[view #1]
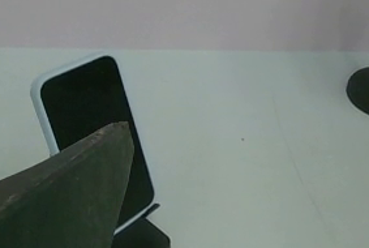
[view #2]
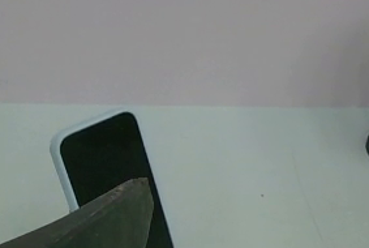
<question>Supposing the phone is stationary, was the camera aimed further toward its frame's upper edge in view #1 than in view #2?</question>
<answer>No</answer>
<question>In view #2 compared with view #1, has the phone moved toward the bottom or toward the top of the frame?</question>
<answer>Toward the bottom</answer>
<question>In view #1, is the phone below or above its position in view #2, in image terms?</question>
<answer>Above</answer>
